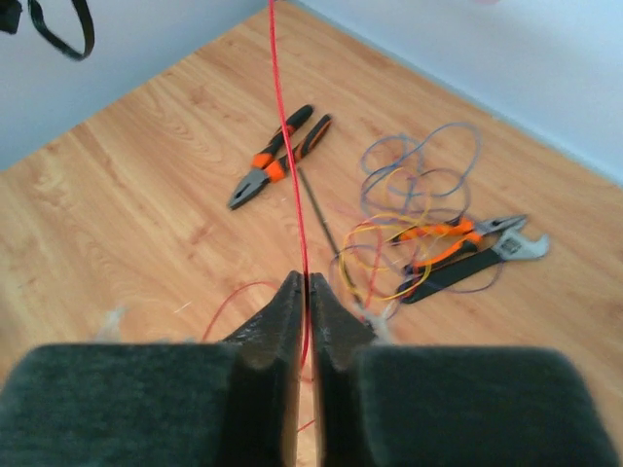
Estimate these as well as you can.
1. Tell me the distance from the camera to the surface at (488, 83).
around 54.9 cm
2. Quick one: depth of the surface at (432, 269)?
around 43.2 cm
3. what depth is the surface at (209, 105) at
around 60.9 cm
4. What margin of depth does the surface at (517, 183) have over the surface at (603, 284)?
around 7.2 cm
